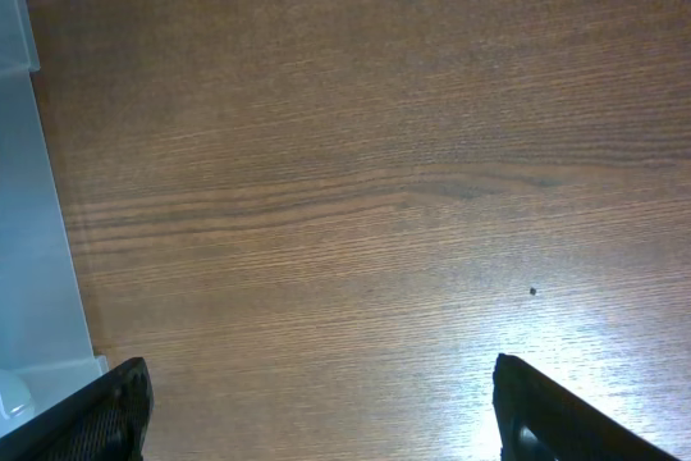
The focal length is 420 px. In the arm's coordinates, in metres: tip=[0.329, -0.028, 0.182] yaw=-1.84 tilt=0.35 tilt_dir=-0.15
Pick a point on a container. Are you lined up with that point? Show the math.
Container: pixel (1, 359)
Where the gripper would land: (324, 257)
Offset right in the image ≈ -0.238 m
Offset up in the image ≈ -0.079 m
Image right, in the arm's axes = (cos(yaw), sin(yaw)) = (cos(-1.84), sin(-1.84)) = (-0.266, -0.964)
Image up, in the arm's axes = (-sin(yaw), cos(yaw)) = (0.964, -0.266)
Move = offset right × image right + offset up × image up = -0.238 × (-0.266, -0.964) + (-0.079) × (0.964, -0.266) = (-0.013, 0.250) m
Goal = tip + move = (0.329, -0.028) + (-0.013, 0.250) = (0.316, 0.222) m
Length of the move = √((-0.013)² + 0.250²) = 0.250 m
Lined up (within 0.02 m)? 0.250 ≥ 0.02, so no
